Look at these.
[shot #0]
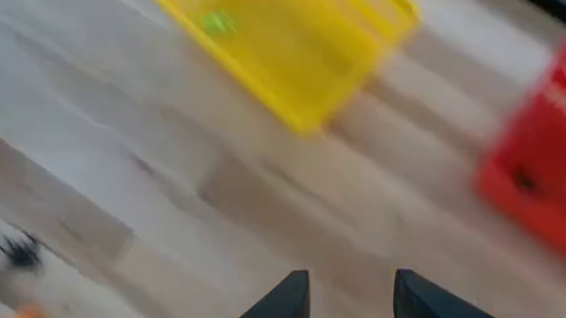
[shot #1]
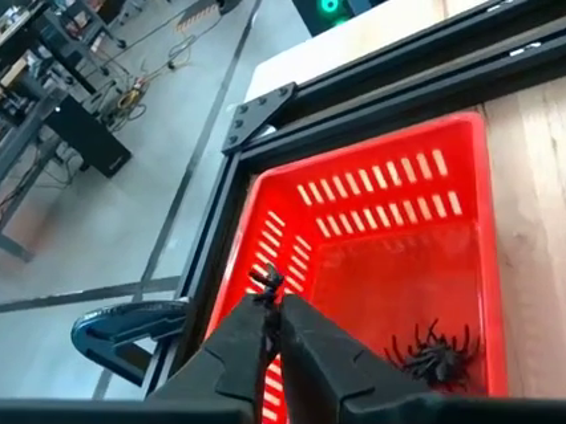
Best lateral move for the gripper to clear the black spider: left.
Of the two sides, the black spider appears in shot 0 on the left.
